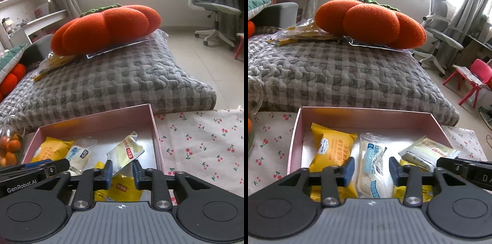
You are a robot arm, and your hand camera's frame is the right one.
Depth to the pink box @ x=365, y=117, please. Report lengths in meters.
0.236

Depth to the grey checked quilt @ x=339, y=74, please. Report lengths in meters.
0.252

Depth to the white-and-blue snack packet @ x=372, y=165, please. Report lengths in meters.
0.177

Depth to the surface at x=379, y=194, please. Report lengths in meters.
0.149

